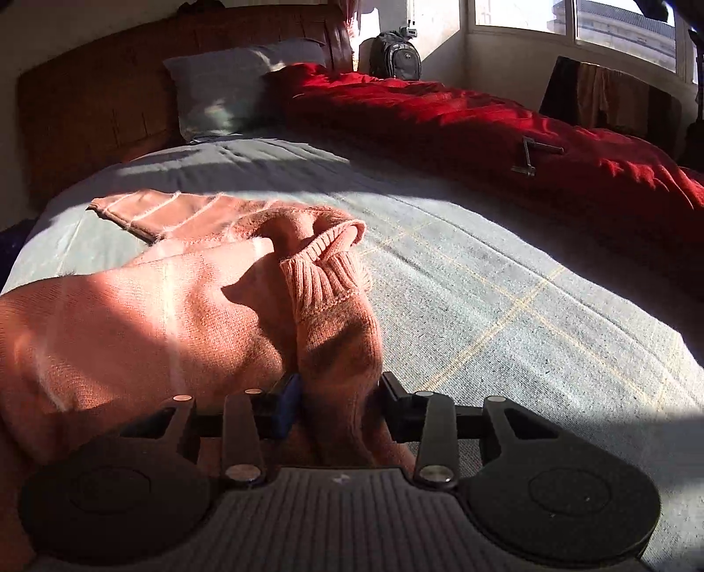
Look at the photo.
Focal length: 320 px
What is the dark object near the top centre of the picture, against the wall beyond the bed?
A backpack
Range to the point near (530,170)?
approximately 407mm
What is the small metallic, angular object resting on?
The red bedding
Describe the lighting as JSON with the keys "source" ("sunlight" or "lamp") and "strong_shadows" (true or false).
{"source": "sunlight", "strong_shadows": true}
